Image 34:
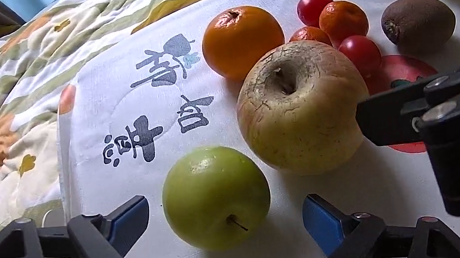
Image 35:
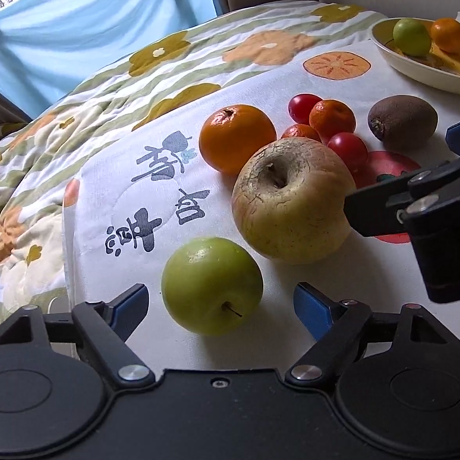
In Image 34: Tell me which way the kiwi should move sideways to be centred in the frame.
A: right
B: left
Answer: B: left
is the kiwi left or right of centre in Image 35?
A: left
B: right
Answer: B: right
